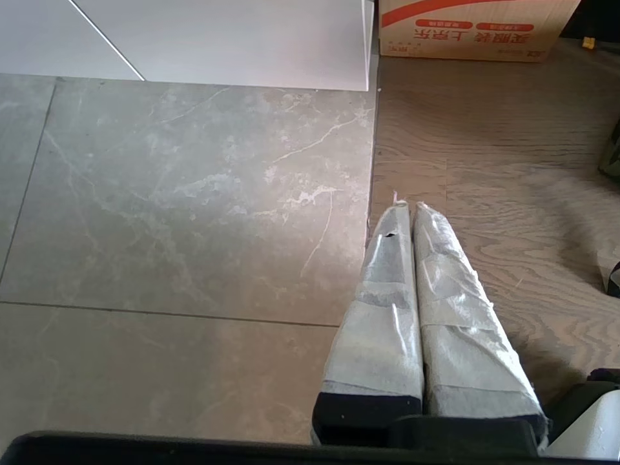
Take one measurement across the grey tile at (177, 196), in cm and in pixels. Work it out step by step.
True span ~ 60.2 cm
Opposite edges: (29, 186), (366, 209)
Span in pixels = sqrt((366 - 29)**2 + (209 - 186)**2) = 338 px
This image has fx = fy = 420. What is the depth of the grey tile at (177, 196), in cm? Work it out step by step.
Depth = focal length * true span / span in pixels = 420 * 60.2 / 338 = 74.8 cm
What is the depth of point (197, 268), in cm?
69.4
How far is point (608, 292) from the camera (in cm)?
68.0
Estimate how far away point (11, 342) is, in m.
0.685
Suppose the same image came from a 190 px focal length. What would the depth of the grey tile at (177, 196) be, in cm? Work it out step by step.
Depth = focal length * true span / span in pixels = 190 * 60.2 / 338 = 33.8 cm
